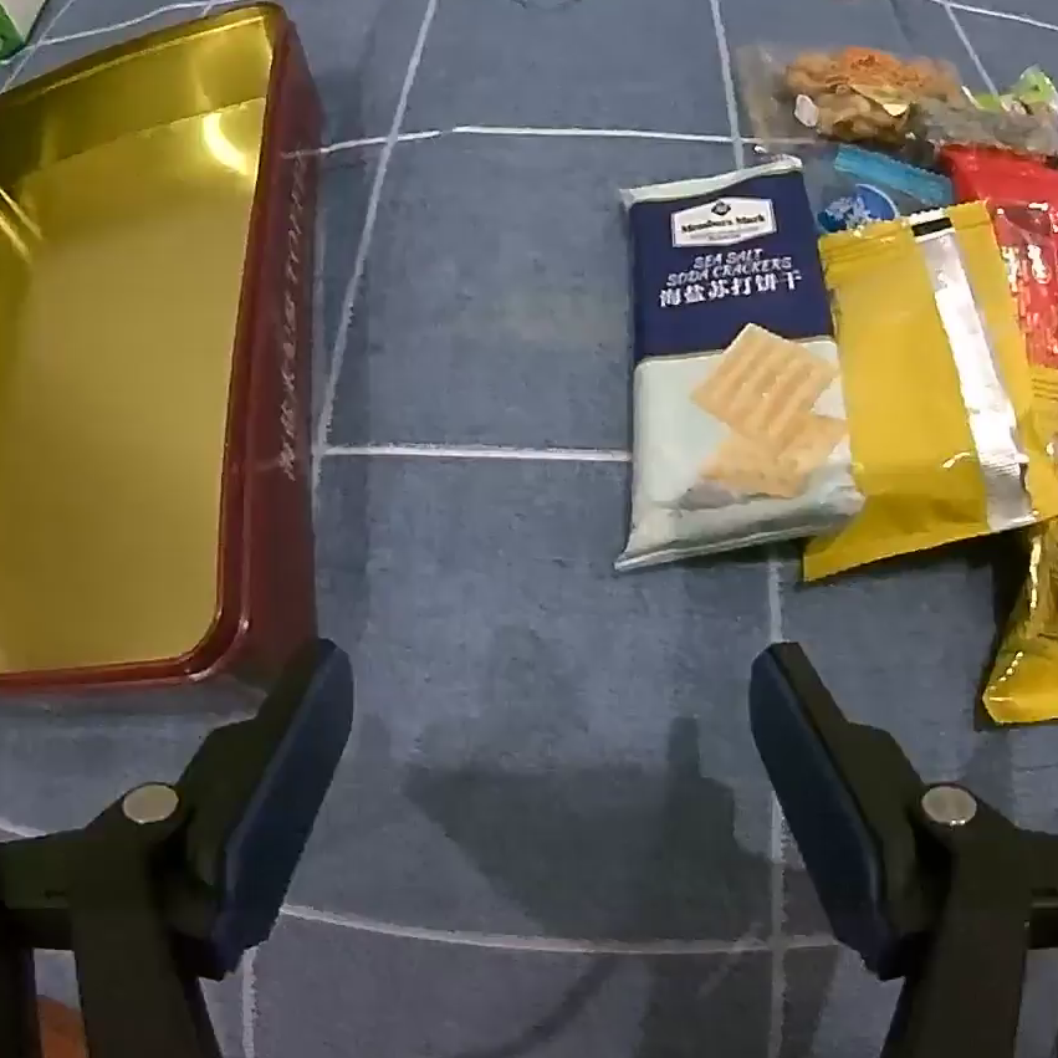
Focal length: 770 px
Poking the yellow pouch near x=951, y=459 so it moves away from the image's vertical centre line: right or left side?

left

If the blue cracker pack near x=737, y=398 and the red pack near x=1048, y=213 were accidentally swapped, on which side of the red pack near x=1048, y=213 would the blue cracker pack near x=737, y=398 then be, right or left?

right

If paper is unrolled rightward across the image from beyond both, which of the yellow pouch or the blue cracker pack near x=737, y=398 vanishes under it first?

the blue cracker pack

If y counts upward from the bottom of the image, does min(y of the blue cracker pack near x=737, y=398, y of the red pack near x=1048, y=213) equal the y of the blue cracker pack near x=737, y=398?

yes

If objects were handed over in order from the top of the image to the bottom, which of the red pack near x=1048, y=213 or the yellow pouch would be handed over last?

the yellow pouch

